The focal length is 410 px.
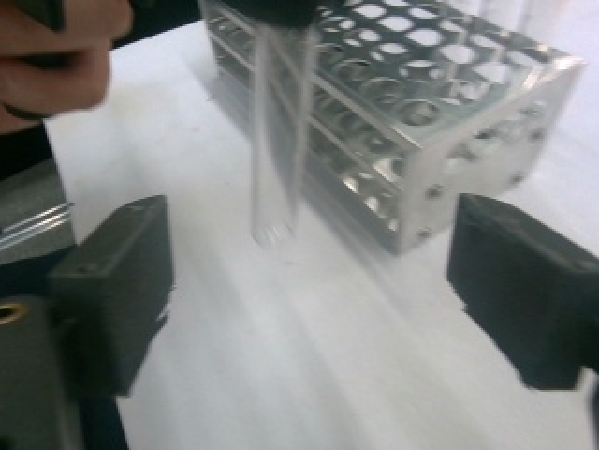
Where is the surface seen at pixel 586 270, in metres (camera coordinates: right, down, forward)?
(0.047, 0.008, 0.069)

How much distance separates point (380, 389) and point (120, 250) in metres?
0.14

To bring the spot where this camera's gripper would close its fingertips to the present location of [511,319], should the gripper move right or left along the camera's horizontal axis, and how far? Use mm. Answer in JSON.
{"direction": "right", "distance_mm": 38}

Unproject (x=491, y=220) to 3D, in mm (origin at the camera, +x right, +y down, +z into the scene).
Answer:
(40, -1, 87)

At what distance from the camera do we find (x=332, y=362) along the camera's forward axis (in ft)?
0.62

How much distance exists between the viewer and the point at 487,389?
174 millimetres

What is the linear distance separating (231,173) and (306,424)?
0.545ft

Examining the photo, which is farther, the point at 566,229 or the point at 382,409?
the point at 566,229

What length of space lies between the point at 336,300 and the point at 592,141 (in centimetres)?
19.6

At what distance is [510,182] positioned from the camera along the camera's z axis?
0.24 meters

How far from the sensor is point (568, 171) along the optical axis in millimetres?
247

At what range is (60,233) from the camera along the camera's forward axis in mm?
1126

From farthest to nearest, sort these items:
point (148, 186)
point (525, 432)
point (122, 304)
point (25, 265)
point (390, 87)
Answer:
point (25, 265) > point (148, 186) > point (390, 87) > point (525, 432) > point (122, 304)

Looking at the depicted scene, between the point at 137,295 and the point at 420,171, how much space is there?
134 millimetres

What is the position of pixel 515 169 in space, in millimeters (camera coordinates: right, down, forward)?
(119, -30, 229)

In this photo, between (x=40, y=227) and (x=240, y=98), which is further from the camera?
(x=40, y=227)

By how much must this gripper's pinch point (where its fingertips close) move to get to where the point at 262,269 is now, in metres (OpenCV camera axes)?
(-0.024, 0.018, 0.111)

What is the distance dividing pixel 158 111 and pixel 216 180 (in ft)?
0.35

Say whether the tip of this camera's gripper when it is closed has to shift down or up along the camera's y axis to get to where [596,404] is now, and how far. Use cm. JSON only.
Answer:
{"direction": "down", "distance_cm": 2.3}

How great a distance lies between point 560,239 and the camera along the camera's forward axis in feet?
0.26

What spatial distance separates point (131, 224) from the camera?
84 millimetres

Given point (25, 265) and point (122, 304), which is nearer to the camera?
point (122, 304)

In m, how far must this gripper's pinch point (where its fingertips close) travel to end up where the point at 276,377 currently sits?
0.10

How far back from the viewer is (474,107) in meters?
0.18

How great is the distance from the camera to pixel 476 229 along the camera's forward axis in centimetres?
9.1

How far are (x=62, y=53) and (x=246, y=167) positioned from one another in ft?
0.49

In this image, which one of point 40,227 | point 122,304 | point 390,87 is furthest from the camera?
point 40,227
